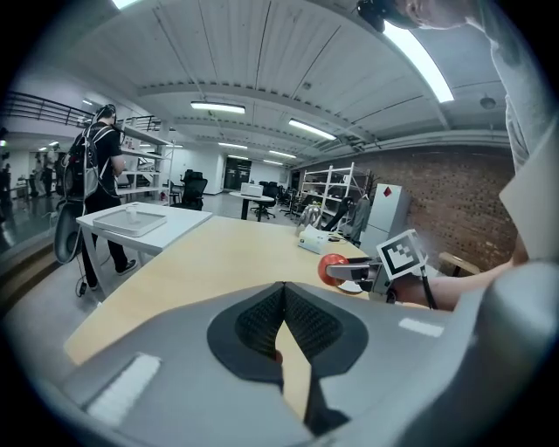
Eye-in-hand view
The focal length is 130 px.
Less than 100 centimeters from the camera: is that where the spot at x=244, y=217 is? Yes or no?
No
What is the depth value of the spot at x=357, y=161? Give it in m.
3.417 meters
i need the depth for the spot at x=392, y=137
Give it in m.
2.347 meters
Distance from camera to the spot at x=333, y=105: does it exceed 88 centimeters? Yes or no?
Yes
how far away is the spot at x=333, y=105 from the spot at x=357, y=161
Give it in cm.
195.6 centimeters
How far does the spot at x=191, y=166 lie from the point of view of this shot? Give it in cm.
484.3 centimeters
